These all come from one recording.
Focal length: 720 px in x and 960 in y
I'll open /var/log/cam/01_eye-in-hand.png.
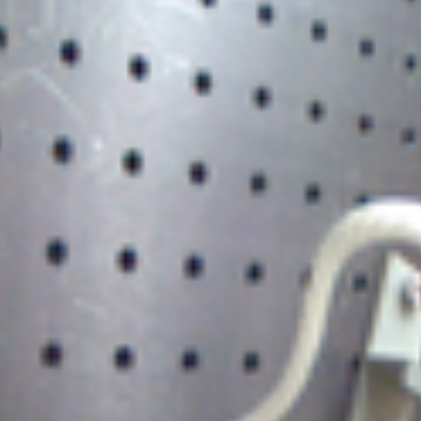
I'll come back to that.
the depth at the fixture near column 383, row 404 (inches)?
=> Roughly 10.7 in
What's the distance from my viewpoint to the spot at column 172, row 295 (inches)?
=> Roughly 9.7 in
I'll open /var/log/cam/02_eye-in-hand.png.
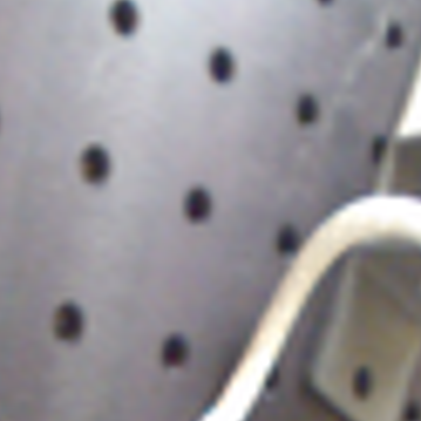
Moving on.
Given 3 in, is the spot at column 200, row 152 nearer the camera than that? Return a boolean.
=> False
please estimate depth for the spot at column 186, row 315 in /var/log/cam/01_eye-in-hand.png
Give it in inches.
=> Roughly 9.7 in
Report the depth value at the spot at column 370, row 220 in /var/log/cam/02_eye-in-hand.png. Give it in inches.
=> Roughly 5.4 in
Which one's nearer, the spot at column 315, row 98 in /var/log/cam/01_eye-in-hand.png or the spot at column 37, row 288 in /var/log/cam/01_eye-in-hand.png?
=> The spot at column 37, row 288 in /var/log/cam/01_eye-in-hand.png
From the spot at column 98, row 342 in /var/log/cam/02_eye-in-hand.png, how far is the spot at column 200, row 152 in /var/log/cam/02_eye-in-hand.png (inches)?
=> Roughly 1.5 in
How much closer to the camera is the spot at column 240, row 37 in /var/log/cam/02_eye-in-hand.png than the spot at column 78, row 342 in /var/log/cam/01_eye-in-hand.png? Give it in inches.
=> 2.5 in
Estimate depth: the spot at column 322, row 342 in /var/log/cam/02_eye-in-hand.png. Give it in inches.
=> Roughly 6.7 in
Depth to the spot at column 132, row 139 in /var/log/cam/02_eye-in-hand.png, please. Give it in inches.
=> Roughly 5.9 in
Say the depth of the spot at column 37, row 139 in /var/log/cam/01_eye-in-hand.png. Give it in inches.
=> Roughly 8.9 in
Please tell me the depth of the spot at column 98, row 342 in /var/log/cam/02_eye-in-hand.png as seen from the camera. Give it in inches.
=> Roughly 5.7 in
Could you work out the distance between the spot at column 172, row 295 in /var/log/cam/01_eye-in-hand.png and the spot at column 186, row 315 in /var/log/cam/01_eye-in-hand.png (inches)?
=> Roughly 0.3 in
